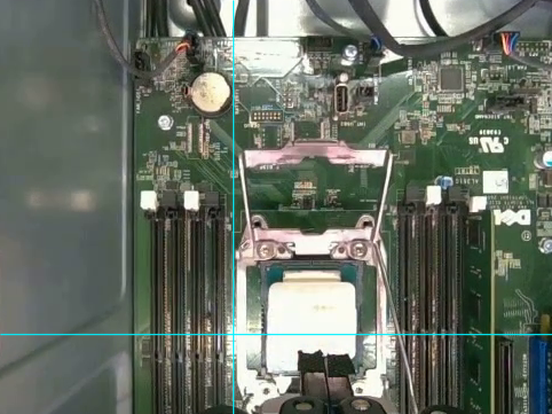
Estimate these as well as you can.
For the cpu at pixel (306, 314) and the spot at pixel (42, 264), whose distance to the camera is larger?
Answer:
The cpu at pixel (306, 314), it's more distant.
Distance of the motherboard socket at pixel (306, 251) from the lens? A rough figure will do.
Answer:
The camera is 9 inches from the motherboard socket at pixel (306, 251).
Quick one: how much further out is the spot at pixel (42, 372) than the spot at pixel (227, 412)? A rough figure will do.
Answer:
2 inches, approximately.
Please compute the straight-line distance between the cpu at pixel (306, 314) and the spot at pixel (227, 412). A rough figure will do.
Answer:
~5 inches
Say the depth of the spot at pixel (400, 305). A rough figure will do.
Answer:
The camera is 9 inches from the spot at pixel (400, 305).
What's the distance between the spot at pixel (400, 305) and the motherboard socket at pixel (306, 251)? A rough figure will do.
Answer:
Straight line: 2 inches.
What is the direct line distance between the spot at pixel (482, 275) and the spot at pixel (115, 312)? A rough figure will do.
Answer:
7 inches
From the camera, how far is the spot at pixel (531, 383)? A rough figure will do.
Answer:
I'd estimate 9 inches.
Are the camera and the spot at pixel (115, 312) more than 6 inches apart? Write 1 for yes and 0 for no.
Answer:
1
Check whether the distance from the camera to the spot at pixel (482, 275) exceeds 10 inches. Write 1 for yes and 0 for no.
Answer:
0
